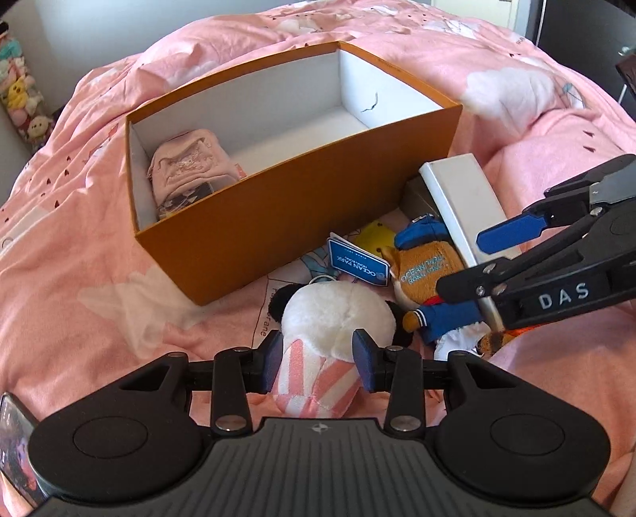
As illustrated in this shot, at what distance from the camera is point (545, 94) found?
24.8cm

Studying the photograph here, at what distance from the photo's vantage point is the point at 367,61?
29.9 cm

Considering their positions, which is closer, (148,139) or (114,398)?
(114,398)

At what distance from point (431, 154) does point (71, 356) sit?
0.347m

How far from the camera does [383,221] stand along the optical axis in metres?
0.294

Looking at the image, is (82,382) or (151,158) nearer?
(82,382)

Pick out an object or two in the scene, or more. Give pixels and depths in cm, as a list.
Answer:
- white plush panda [338, 313]: 18.9 cm
- open orange cardboard box [278, 210]: 21.2 cm

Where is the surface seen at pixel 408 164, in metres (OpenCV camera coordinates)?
(0.081, -0.093, 0.249)

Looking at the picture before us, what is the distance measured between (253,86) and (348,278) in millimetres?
264

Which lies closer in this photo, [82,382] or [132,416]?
[132,416]

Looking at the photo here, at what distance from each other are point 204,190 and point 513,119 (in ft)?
1.167

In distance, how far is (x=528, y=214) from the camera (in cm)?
15.4

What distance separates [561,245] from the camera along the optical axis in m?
0.089

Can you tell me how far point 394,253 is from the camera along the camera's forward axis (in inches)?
9.20

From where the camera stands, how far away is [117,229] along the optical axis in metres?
0.303

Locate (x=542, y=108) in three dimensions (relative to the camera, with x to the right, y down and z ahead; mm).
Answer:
(287, -203, 259)

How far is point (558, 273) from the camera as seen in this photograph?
0.249 ft

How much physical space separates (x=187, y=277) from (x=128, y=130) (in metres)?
0.185
